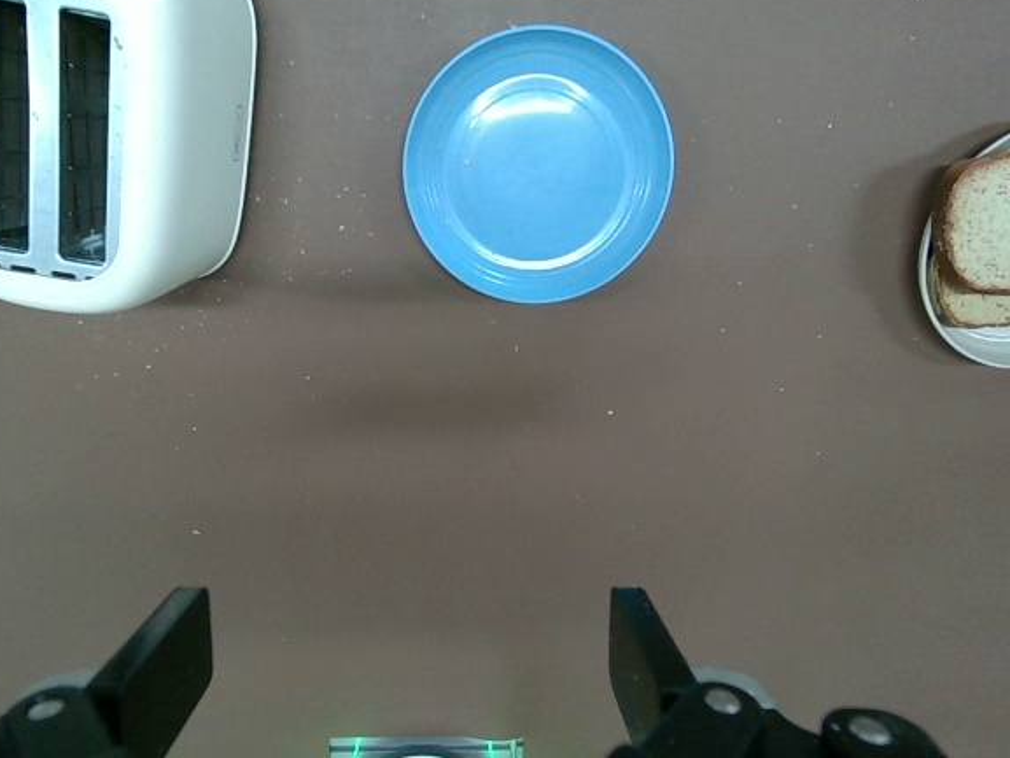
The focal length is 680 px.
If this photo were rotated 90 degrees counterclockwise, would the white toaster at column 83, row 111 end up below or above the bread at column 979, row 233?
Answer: Below.
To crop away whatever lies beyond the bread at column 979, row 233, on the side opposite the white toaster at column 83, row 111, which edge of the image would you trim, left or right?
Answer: Right.
